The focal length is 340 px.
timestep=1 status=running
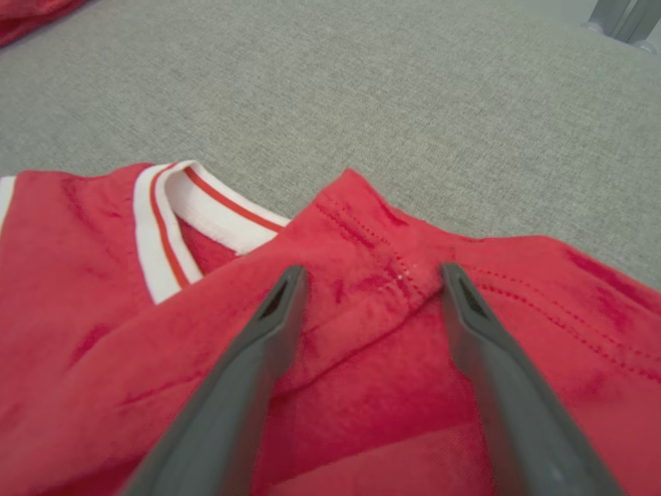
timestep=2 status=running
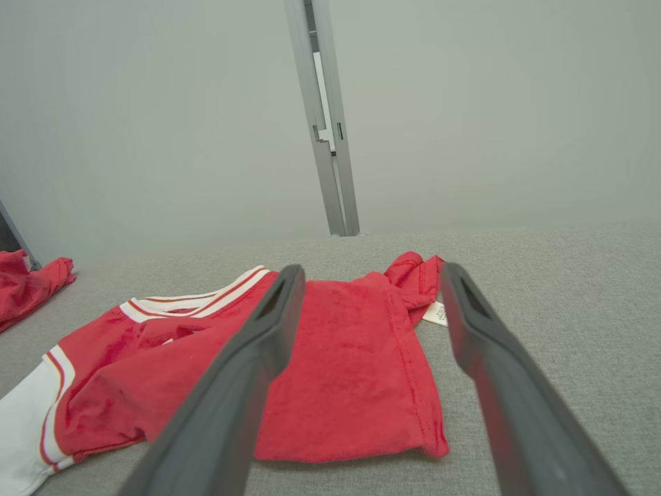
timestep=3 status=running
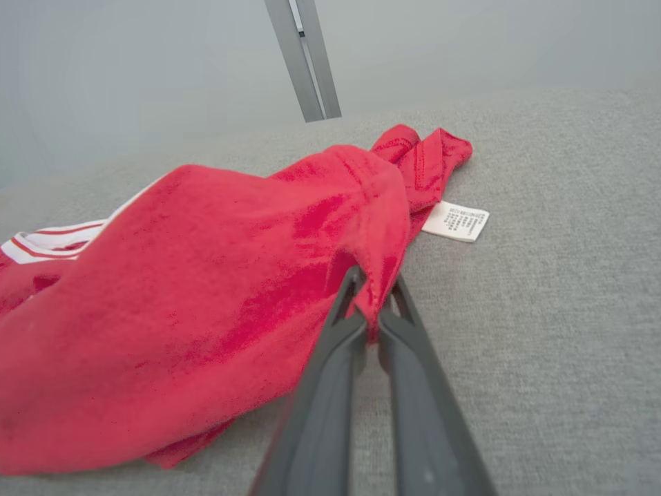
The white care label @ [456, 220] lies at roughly 19.1 cm from the camera.
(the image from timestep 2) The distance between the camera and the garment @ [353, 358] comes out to 24.4 cm.
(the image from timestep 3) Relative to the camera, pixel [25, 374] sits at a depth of 13.7 cm.
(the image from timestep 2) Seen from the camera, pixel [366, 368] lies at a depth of 24.1 cm.
